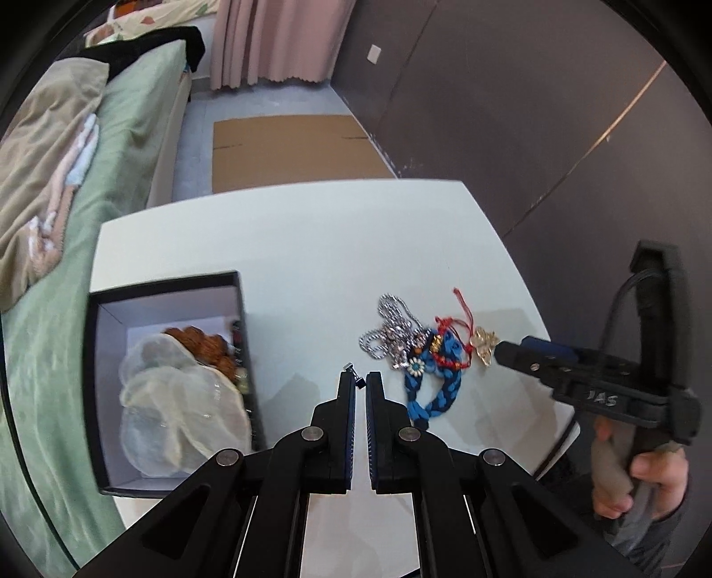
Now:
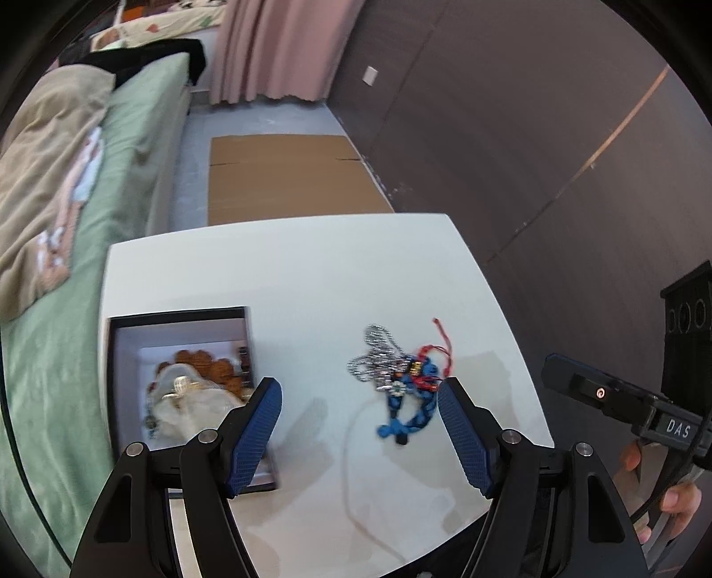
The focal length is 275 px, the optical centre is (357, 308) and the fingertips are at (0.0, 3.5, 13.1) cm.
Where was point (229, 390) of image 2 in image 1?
[220, 371]
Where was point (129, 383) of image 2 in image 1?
[111, 365]
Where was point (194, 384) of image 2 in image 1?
[181, 365]
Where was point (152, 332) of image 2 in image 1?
[136, 308]
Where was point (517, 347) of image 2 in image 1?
[542, 320]
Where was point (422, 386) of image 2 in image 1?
[443, 363]
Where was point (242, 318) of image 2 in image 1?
[233, 286]
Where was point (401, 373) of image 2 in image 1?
[419, 349]
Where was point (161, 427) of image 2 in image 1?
[144, 414]
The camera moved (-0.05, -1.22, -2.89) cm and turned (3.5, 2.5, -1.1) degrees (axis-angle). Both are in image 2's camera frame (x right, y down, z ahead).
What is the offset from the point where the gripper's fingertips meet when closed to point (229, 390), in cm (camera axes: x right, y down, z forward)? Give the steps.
In image 1: (220, 371)
Lens distortion: noticeable, but triangulation still works here
Corrected for the turn = (220, 371) rotated by (-3.5, -2.5, 1.1) degrees = (201, 388)
Disparity in x = 201 − 229 = -28 px
Pixels from centre = 201 − 357 = -156 px
Depth = (focal length × move right − pixels from centre × move ahead) ÷ disparity = (275 × (-0.05) − (-156) × (-2.89)) ÷ (-28) = (-13.75 − 450.84) ÷ (-28) = -464.59 ÷ (-28) = 16.6 cm
Right of the camera ≈ -8.7 cm
Down from the camera ≈ 5.5 cm
Offset = (right, down, depth) − fingertips = (-8.7, 5.5, 16.6) − (0.0, 3.5, 13.1) = (-8.7, 2.0, 3.5) cm
Between the fingers? no
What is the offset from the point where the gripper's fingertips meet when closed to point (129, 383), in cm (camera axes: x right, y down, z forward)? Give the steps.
In image 1: (111, 365)
Lens distortion: too large to triangulate
Depth by eye ≈ 14.1 cm
Right of the camera ≈ -16.4 cm
Down from the camera ≈ 5.3 cm
Offset = (right, down, depth) − fingertips = (-16.4, 5.3, 14.1) − (0.0, 3.5, 13.1) = (-16.4, 1.8, 1.0) cm
Between the fingers? no
